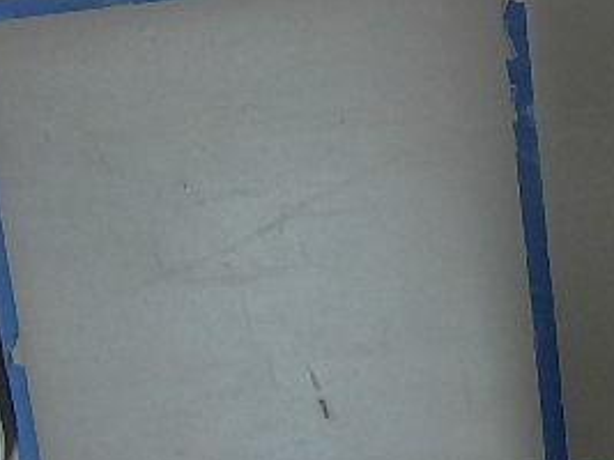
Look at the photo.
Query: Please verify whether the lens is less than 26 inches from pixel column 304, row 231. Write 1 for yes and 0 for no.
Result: 1
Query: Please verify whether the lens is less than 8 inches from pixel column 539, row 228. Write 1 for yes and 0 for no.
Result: 0
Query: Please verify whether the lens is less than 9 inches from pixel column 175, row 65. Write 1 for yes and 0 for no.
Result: 0
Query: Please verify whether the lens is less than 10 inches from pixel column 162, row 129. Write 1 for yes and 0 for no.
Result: 0
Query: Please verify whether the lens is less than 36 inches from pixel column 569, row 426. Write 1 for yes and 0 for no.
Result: 1
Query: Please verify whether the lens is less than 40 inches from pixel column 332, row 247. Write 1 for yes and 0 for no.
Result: 1
